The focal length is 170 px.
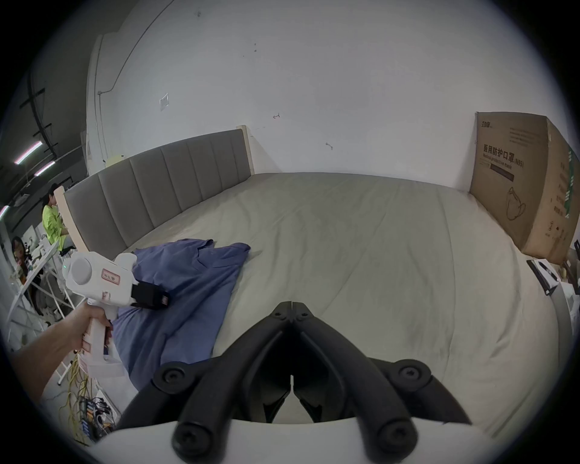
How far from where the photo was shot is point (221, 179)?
3.133ft

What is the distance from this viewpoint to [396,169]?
824 mm

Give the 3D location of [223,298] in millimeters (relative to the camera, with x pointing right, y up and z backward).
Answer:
(-125, -125, -292)

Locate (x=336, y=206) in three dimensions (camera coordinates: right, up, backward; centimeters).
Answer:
(15.9, 8.8, -57.1)

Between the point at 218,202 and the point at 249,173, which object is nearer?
the point at 218,202

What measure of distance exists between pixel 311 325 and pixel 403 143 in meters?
1.046

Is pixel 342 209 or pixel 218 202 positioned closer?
pixel 342 209

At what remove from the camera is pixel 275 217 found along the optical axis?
21.63 inches

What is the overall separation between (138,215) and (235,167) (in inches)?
26.79

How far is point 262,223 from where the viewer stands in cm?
52.6

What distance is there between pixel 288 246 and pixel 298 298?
0.155 metres

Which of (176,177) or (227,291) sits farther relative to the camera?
(176,177)

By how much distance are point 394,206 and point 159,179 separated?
97.4 centimetres

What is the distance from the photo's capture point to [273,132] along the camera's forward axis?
1.022m

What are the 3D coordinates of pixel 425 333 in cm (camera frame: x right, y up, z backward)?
(20.7, -15.5, -17.8)

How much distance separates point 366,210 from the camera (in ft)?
1.714

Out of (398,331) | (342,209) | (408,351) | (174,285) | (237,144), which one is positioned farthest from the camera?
(237,144)

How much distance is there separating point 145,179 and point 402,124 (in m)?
1.287

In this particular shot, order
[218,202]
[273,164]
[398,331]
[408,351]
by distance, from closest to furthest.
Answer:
[408,351] → [398,331] → [218,202] → [273,164]

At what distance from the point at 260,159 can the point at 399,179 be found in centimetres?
93.4

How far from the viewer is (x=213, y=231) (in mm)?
523

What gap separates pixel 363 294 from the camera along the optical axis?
10.53 inches

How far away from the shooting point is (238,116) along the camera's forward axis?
1.042 metres
